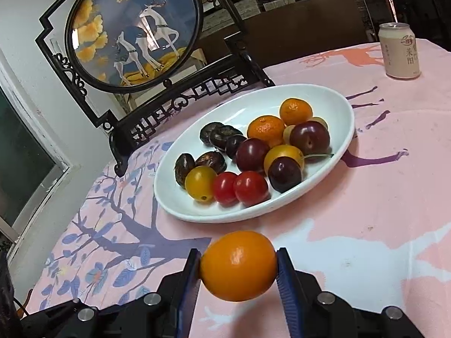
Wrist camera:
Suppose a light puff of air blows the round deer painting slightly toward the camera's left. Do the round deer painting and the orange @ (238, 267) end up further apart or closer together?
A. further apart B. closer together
A

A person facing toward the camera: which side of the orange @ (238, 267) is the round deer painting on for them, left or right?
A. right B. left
A

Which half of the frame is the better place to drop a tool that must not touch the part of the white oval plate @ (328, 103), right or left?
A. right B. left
B

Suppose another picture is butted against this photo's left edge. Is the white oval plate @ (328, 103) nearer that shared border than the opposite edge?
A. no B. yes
A

